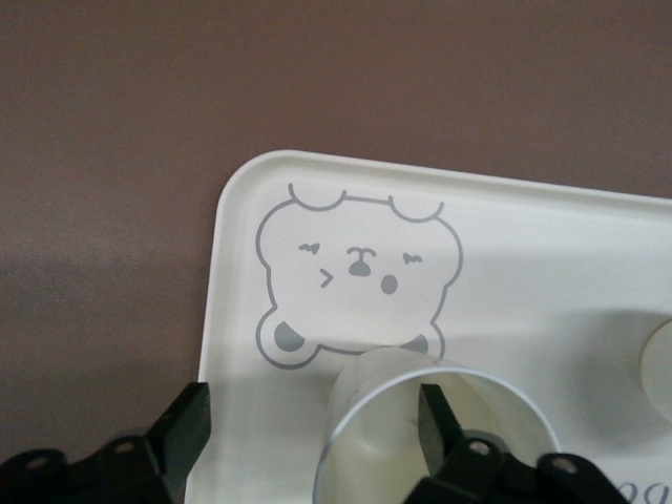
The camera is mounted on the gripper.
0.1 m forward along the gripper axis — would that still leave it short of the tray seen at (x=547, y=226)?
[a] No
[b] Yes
[a] No

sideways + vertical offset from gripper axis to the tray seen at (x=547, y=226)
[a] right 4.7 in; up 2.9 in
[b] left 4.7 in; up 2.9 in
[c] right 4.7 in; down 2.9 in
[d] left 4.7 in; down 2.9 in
[a] right 4.7 in; up 2.9 in

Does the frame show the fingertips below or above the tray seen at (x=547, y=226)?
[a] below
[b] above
[a] below

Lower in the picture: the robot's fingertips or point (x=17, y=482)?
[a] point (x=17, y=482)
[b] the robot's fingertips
[a] point (x=17, y=482)

